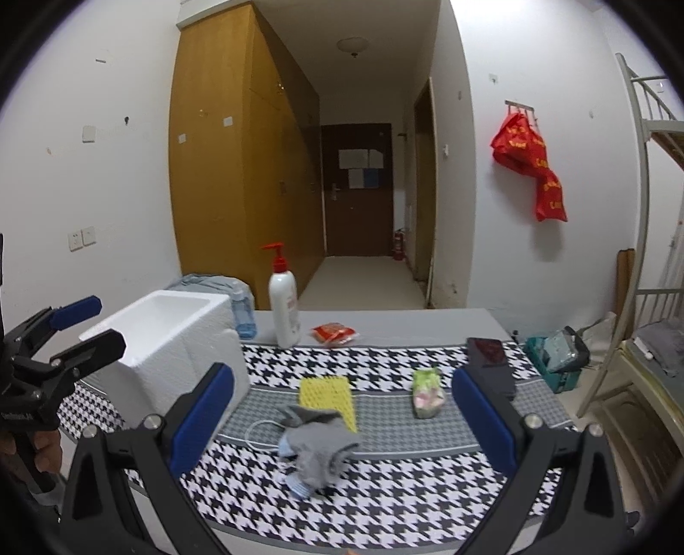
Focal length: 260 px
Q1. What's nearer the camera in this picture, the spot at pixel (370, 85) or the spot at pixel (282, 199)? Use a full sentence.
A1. Depth-wise, of the spot at pixel (370, 85) and the spot at pixel (282, 199), the nearer is the spot at pixel (282, 199).

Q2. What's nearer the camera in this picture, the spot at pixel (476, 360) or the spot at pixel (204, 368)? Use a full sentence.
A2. Depth-wise, of the spot at pixel (476, 360) and the spot at pixel (204, 368), the nearer is the spot at pixel (204, 368).

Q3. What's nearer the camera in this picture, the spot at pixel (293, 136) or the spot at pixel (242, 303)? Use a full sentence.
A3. Depth-wise, of the spot at pixel (293, 136) and the spot at pixel (242, 303), the nearer is the spot at pixel (242, 303).

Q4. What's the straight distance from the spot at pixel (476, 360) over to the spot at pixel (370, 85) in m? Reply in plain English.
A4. Straight-line distance, the spot at pixel (476, 360) to the spot at pixel (370, 85): 3.90 m.

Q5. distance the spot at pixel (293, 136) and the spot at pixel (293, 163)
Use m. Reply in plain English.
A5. Straight-line distance, the spot at pixel (293, 136) to the spot at pixel (293, 163): 0.29 m.

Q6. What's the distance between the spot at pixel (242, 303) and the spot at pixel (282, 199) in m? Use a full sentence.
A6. The spot at pixel (242, 303) and the spot at pixel (282, 199) are 1.76 m apart.

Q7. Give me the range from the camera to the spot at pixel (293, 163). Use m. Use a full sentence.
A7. In camera coordinates, the spot at pixel (293, 163) has a depth of 2.32 m.

